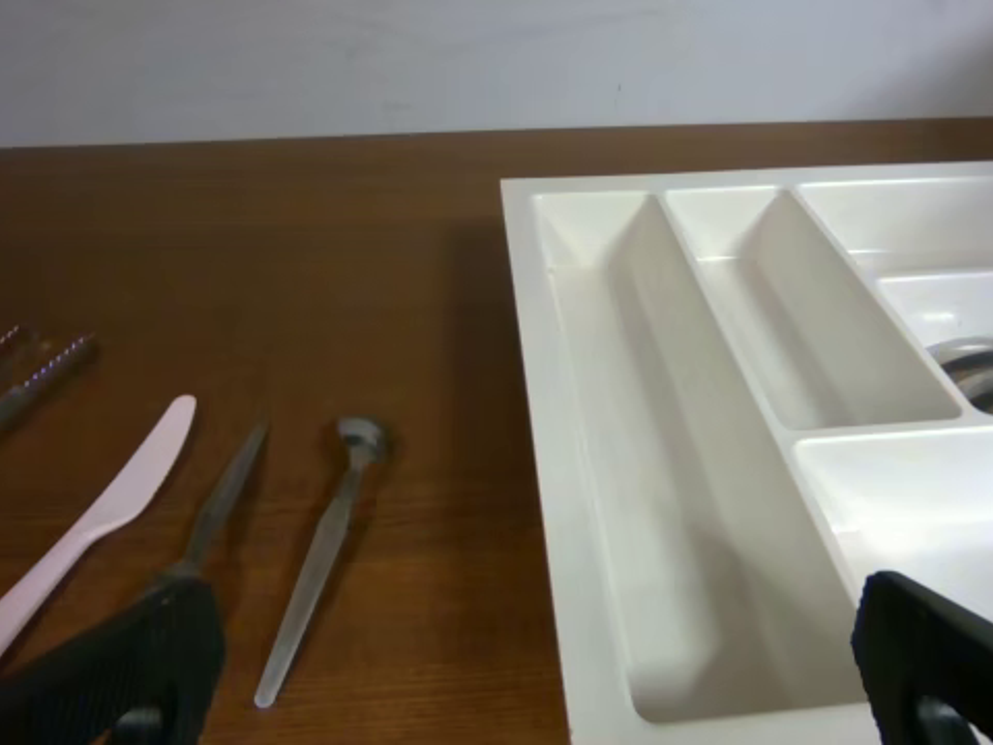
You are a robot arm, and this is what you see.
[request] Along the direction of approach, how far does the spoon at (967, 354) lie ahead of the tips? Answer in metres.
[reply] 0.250 metres
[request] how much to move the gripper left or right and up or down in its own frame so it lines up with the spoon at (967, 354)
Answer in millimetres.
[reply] right: 223 millimetres / down: 73 millimetres
